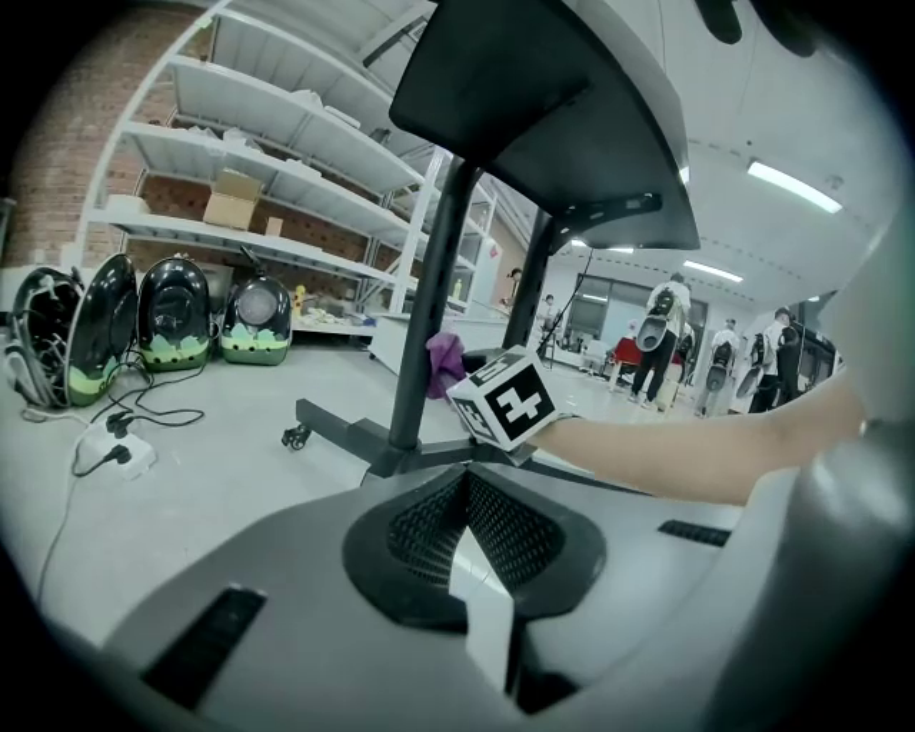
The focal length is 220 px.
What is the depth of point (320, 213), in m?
1.402
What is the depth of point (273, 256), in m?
1.240
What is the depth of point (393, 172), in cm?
134.3
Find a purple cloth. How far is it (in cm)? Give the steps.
Location: (446, 349)
Endpoints: (446, 332), (446, 389)
Size in pixels = 389 - 332 = 57 px
Actual size ≈ 8.6 cm
Depth = focal length * actual size / size in pixels = 220 * 8.6 / 57 = 33.2 cm
